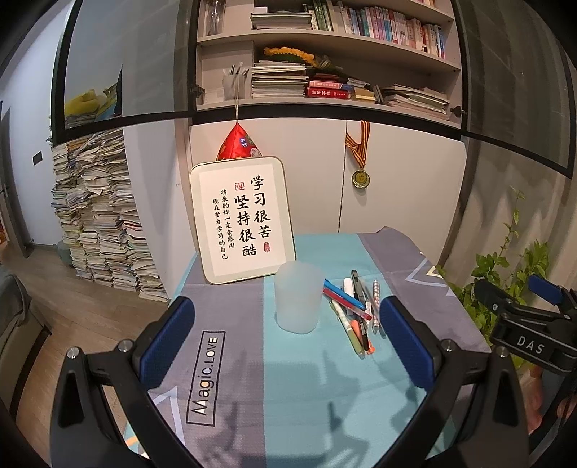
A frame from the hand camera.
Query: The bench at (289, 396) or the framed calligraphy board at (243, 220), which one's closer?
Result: The bench
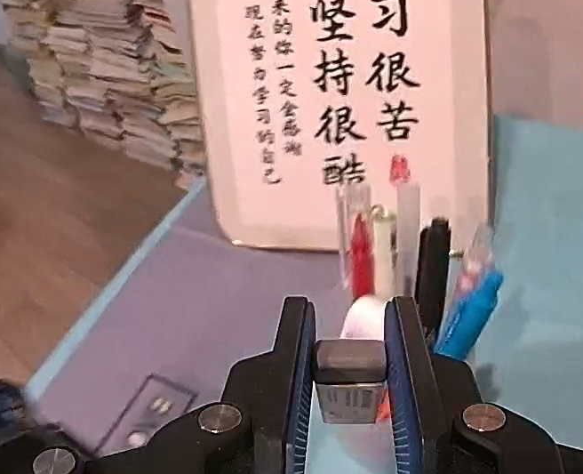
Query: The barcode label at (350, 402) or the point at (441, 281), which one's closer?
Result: The barcode label at (350, 402)
